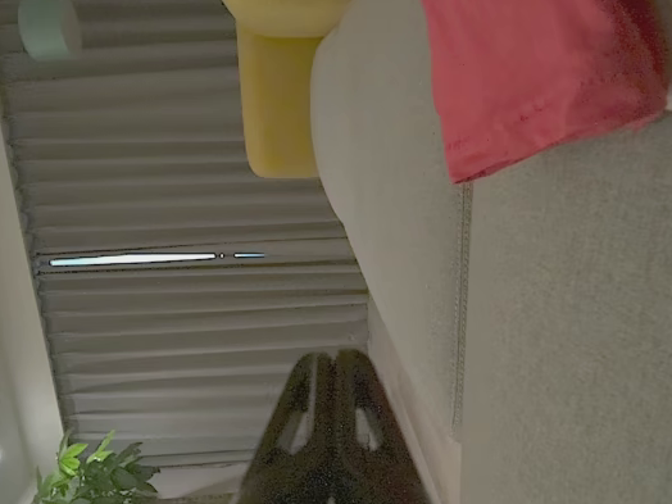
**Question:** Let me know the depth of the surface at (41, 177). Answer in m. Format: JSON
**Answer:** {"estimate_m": 3.687}

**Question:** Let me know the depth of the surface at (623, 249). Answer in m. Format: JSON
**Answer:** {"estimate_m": 0.207}

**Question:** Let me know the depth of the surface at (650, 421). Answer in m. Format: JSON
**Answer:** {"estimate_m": 0.190}

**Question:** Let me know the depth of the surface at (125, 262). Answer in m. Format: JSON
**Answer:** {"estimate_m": 3.835}

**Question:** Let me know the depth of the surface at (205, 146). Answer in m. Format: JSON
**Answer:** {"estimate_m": 3.691}

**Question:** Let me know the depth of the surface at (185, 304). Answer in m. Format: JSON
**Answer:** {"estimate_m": 3.929}

